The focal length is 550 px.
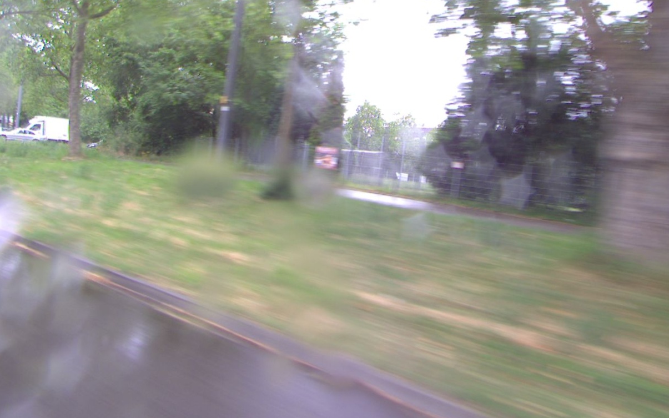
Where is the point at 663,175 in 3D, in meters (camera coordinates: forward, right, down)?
(5.65, 3.56, -0.35)

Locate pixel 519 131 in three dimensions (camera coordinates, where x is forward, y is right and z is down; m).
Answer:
(17.01, 5.93, -2.38)

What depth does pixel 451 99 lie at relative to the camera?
19304mm

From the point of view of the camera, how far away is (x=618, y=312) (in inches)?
206

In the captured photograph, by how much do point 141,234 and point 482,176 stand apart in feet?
39.5

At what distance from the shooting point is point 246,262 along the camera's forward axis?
7303 mm

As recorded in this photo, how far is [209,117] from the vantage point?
2997 centimetres

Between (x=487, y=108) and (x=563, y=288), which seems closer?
(x=563, y=288)

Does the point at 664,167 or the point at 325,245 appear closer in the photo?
the point at 664,167

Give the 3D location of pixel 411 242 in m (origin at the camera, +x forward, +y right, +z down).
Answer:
(8.32, 1.18, 0.49)

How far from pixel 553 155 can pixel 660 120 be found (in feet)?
35.6

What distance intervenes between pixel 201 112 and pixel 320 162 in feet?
33.2

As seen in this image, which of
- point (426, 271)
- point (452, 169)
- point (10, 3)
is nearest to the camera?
point (426, 271)

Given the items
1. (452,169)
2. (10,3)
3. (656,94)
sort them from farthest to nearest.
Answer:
(10,3) > (452,169) > (656,94)

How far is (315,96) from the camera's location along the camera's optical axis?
969 inches

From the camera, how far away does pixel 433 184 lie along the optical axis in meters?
18.7

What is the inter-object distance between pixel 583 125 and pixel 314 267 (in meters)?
12.9

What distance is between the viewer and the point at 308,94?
80.6 feet

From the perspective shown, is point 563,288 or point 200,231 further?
point 200,231

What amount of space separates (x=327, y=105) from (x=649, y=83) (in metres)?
18.7

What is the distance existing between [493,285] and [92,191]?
1040 cm

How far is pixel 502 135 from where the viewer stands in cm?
1647

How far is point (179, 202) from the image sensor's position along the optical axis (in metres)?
11.9
